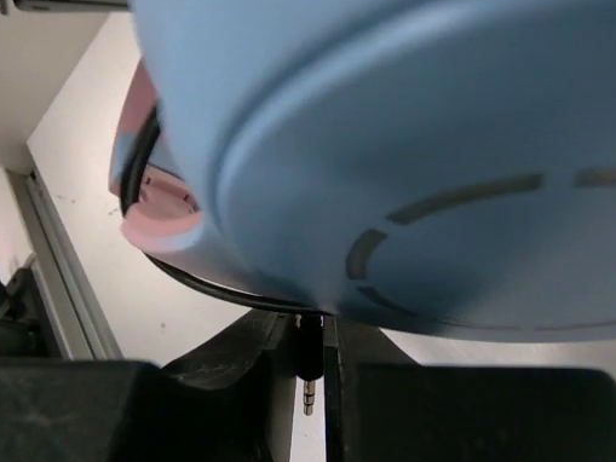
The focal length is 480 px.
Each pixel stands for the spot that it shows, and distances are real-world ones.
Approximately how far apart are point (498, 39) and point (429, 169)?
18mm

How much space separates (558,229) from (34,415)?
0.065 m

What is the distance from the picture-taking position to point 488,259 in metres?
0.075

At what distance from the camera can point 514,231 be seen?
6.7 centimetres

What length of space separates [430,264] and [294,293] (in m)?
0.025

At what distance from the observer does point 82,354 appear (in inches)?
16.07

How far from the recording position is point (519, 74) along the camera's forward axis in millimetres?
45

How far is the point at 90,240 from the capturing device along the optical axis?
0.456 metres

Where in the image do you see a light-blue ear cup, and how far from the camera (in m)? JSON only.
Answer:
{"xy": [442, 115], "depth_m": 0.051}

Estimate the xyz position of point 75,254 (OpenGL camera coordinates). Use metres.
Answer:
(-0.222, -0.022, -0.465)

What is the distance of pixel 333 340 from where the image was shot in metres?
0.090

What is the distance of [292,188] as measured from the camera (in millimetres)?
63

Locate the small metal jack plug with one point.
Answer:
[310, 394]

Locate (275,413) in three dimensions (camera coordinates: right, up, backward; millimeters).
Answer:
(-5, -29, -76)

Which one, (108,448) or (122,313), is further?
(122,313)

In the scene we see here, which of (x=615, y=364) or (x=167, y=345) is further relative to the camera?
(x=167, y=345)

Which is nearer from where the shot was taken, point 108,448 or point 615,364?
point 108,448

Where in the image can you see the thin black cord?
(206, 284)

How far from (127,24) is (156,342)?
38.7 centimetres

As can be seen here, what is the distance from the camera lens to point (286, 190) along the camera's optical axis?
0.207 feet
